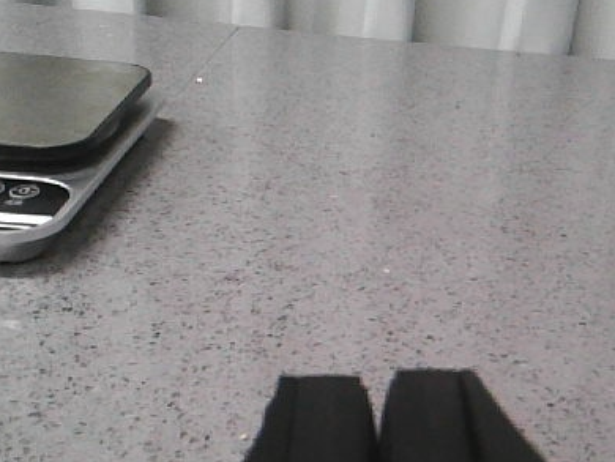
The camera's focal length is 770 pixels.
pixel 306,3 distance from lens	0.78m
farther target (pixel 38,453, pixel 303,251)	pixel 303,251
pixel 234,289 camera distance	0.32m
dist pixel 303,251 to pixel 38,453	0.15m
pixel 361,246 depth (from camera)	0.37m
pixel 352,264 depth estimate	0.35m
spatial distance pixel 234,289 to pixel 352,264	0.06m
